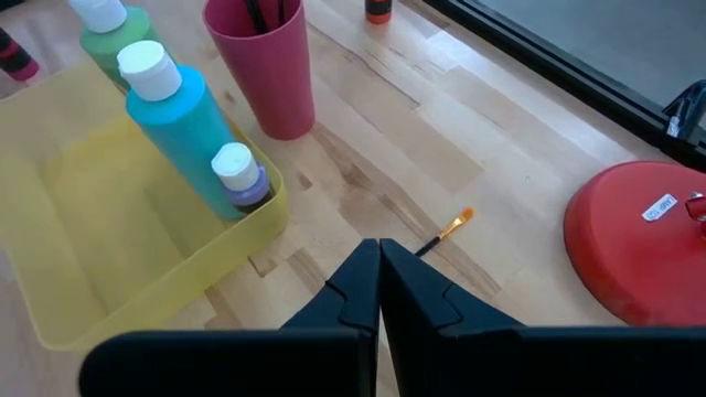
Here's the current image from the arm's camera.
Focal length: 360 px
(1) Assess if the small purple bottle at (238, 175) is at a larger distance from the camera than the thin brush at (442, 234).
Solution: no
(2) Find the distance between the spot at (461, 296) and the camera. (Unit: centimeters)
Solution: roughly 7.1 cm
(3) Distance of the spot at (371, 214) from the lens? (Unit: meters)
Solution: roughly 0.322 m
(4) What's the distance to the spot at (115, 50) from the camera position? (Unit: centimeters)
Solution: roughly 24.2 cm
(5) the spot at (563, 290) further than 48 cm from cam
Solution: no
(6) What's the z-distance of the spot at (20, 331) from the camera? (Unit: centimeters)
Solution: roughly 28.9 cm
